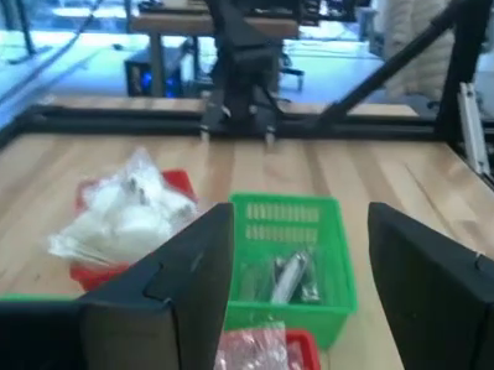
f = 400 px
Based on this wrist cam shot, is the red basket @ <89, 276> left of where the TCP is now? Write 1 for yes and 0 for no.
1
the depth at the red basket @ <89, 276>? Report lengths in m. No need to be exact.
Depth: 0.31 metres.
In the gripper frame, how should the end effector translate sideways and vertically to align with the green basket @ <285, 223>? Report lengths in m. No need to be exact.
Go 0.01 metres right and 0.16 metres down.
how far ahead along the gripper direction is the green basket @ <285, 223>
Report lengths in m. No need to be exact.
0.28 metres more.
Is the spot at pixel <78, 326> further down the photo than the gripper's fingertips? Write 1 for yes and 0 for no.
1.
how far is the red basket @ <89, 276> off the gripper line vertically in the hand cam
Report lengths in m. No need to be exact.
Offset is 0.14 metres down.
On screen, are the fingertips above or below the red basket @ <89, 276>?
In the photo, the fingertips are above the red basket @ <89, 276>.
